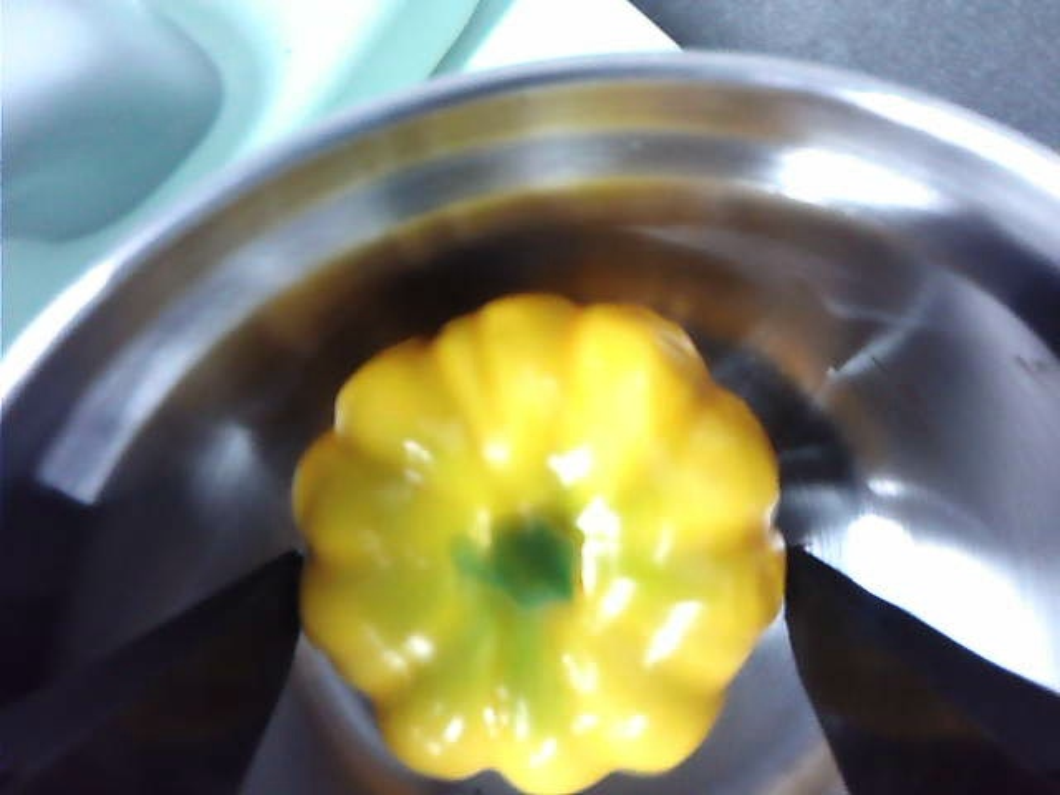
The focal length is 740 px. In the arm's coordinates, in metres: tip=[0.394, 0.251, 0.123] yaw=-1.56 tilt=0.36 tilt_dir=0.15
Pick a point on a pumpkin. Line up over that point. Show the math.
Pumpkin: at (540, 530)
Spot straight below the gripper: (549, 574)
Offset right in the picture ≈ 0.000 m
Offset up in the picture ≈ 0.012 m
Picture right, in the arm's axes = (cos(yaw), sin(yaw)) = (cos(-1.56), sin(-1.56)) = (0.011, -1.000)
Picture up, in the arm's axes = (-sin(yaw), cos(yaw)) = (1.000, 0.011)
Move = offset right × picture right + offset up × picture up = 0.000 × (0.011, -1.000) + 0.012 × (1.000, 0.011) = (0.012, 0.000) m
Target = tip + move = (0.394, 0.251) + (0.012, 0.000) = (0.406, 0.251) m
Distance to move = √(0.012² + 0.000²) = 0.012 m
Lined up before the move (within 0.02 m)? 0.012 < 0.02, so yes
